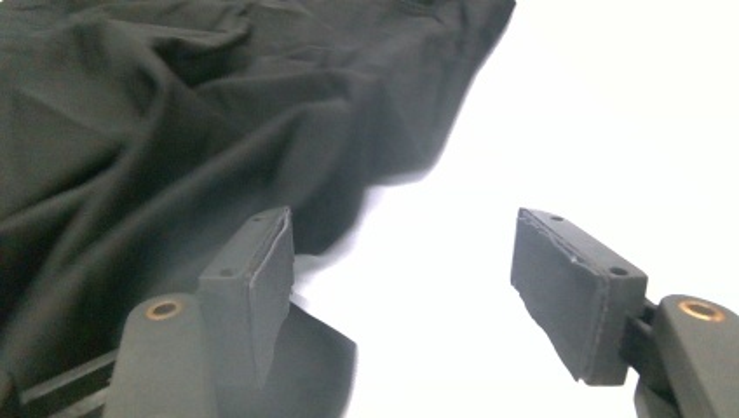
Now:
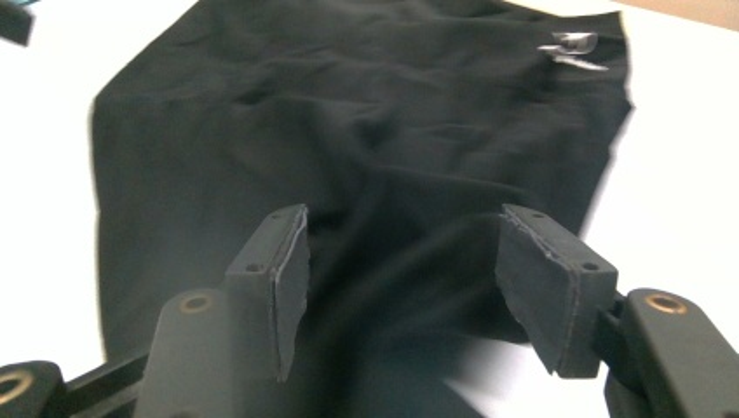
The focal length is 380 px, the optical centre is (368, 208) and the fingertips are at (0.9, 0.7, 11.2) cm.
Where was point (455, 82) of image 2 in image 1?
[323, 6]
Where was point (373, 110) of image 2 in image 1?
[207, 36]
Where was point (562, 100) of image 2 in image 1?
[439, 10]
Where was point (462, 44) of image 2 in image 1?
out of view
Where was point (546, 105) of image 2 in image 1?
[422, 17]
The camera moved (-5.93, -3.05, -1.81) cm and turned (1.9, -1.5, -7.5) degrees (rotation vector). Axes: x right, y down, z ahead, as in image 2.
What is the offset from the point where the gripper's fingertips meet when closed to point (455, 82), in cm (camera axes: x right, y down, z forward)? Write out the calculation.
Same point in image 1: (323, 6)
Lens distortion: small
Corrected for the turn = (323, 6) rotated by (-1.9, 1.5, 7.5) degrees = (359, 19)
Disparity in x = 359 - 455 = -96 px
Pixels from centre = 359 - 368 = -9 px
Depth = (focal length * move right - pixels from centre * move ahead) / disparity = (380 * (-5.93) - (-9) * (-1.81)) / (-96) = (-2253.4 - 16.29) / (-96) = -2269.69 / (-96) = 23.6 cm
Right of the camera = (x - centre x) * depth / focal length = (455 - 368) * 23.6 / 380 = 5.4 cm
Down from the camera = (y - centre y) * depth / focal length = (82 - 208) * 23.6 / 380 = -7.8 cm
Offset = (right, down, depth) - fingertips = (5.4, -7.8, 23.6) - (0.9, 0.7, 11.2) = (4.5, -8.5, 12.4) cm
Between the fingers? no
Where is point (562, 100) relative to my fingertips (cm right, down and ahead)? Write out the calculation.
Same point in image 1: (439, 10)
Lens distortion: small
Corrected for the turn = (439, 10) rotated by (-1.9, 1.5, 7.5) degrees = (472, 36)
Disparity in x = 472 - 562 = -90 px
Pixels from centre = 472 - 368 = 104 px
Depth = (focal length * move right - pixels from centre * move ahead) / disparity = (380 * (-5.93) - 104 * (-1.81)) / (-90) = (-2253.4 - (-188.24)) / (-90) = -2065.16 / (-90) = 22.9 cm
Right of the camera = (x - centre x) * depth / focal length = (562 - 368) * 22.9 / 380 = 11.7 cm
Down from the camera = (y - centre y) * depth / focal length = (100 - 208) * 22.9 / 380 = -6.5 cm
Offset = (right, down, depth) - fingertips = (11.7, -6.5, 22.9) - (0.9, 0.7, 11.2) = (10.8, -7.2, 11.7) cm
Between the fingers? no
